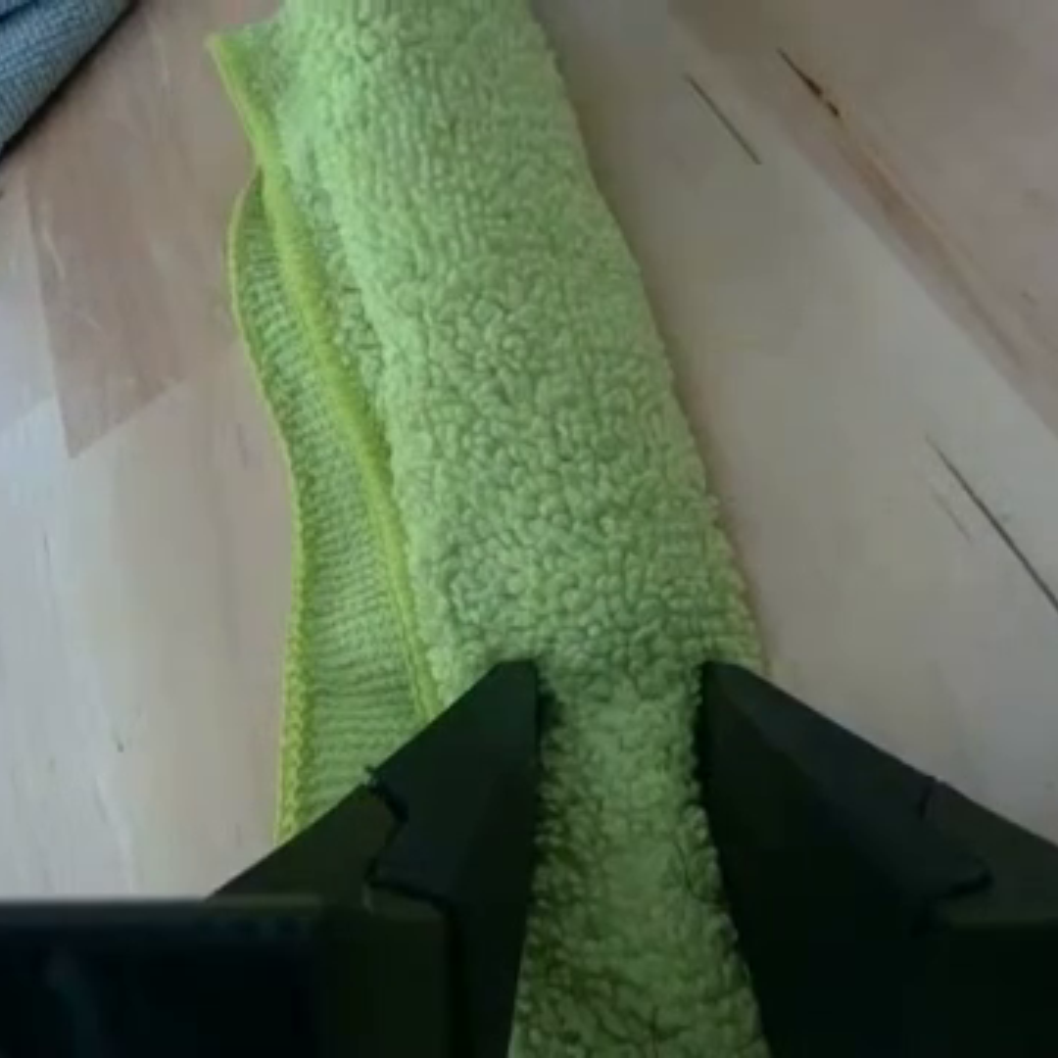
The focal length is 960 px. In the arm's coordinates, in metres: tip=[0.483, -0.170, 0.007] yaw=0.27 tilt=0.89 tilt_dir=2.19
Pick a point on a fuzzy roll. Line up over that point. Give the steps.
Fuzzy roll: at (527, 442)
Going straight down, the gripper lands at: (622, 703)
Gap right in the picture ≈ -0.004 m
Gap up in the picture ≈ 0.025 m
Picture right, in the arm's axes = (cos(yaw), sin(yaw)) = (cos(0.27), sin(0.27)) = (0.964, 0.267)
Picture up, in the arm's axes = (-sin(yaw), cos(yaw)) = (-0.267, 0.964)
Move = gap right × picture right + gap up × picture up = -0.004 × (0.964, 0.267) + 0.025 × (-0.267, 0.964) = (-0.011, 0.023) m
New position = tip + move = (0.483, -0.170) + (-0.011, 0.023) = (0.472, -0.147) m
Distance to move = √((-0.011)² + 0.023²) = 0.025 m
Already lined up (within 0.02 m)? 0.025 ≥ 0.02, so no
